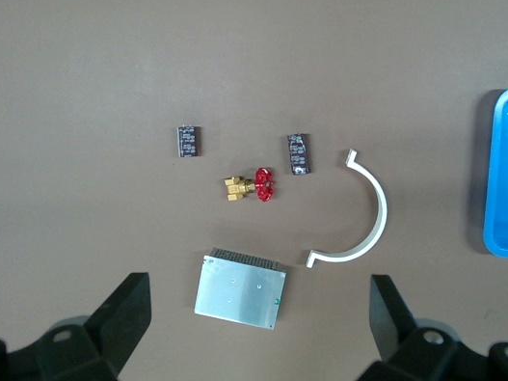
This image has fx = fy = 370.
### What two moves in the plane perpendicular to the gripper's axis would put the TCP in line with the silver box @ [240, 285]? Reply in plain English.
Move 0.057 meters left and 0.178 meters down.

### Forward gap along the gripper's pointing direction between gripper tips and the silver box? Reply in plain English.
0.401 meters ahead.

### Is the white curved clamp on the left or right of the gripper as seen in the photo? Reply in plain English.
right

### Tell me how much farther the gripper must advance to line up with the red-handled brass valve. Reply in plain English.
Roughly 0.413 meters.

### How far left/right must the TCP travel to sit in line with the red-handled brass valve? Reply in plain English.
Roughly 0.060 meters left.

